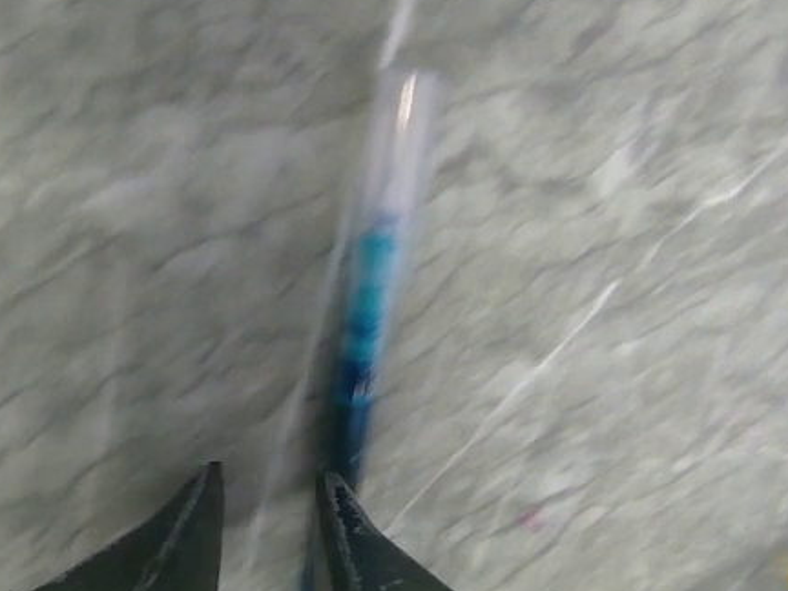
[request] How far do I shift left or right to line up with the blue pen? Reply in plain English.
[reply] Should be 2.5 centimeters right.
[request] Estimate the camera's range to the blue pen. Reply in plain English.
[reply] Its depth is about 14.6 centimeters.
